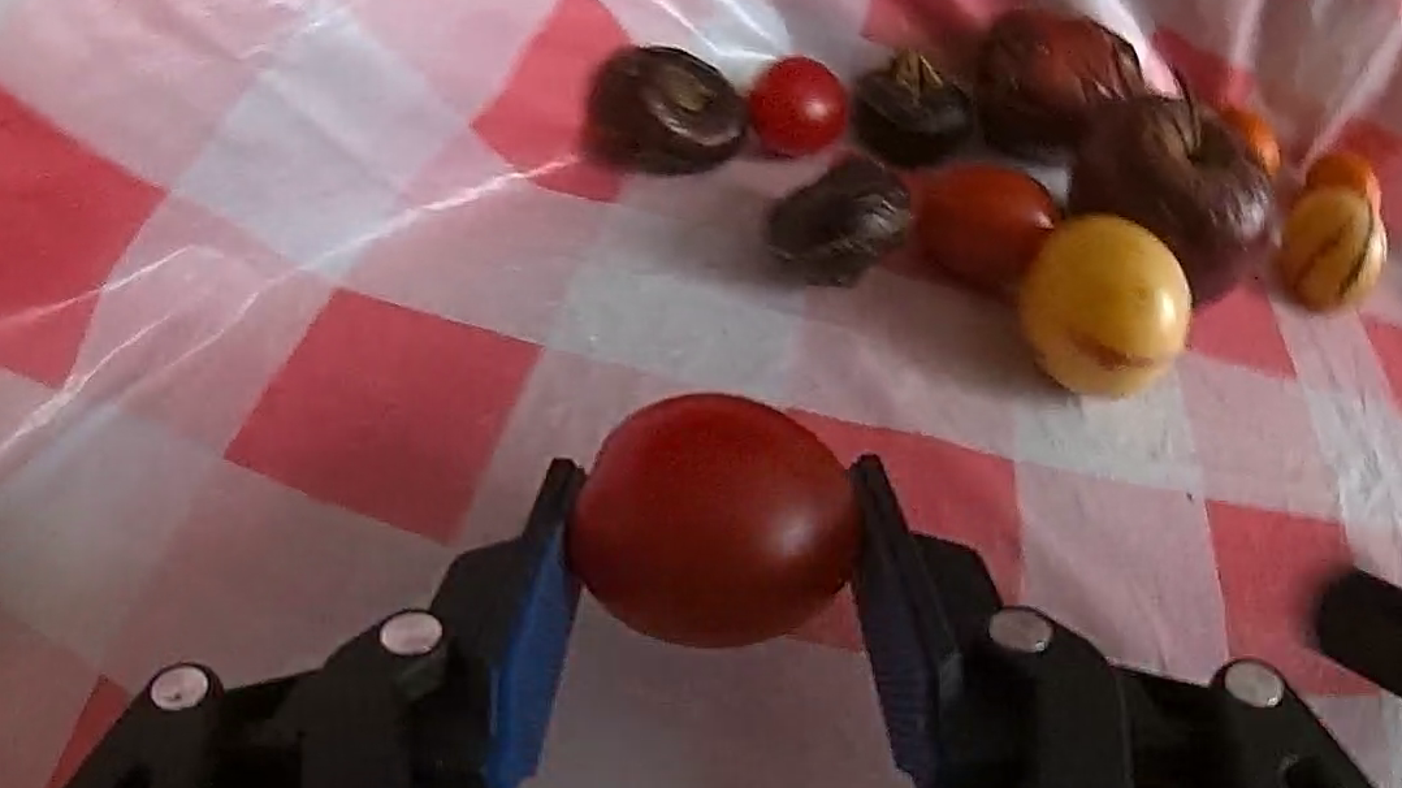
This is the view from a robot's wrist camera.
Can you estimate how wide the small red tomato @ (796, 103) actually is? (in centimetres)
~3.1 centimetres

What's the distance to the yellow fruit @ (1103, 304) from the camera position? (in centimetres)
~17.2 centimetres

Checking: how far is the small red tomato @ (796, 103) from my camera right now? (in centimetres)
~23.5 centimetres

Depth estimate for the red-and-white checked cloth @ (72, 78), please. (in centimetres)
~11.2 centimetres

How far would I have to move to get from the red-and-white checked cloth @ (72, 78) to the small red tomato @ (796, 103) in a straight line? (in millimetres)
~192 millimetres

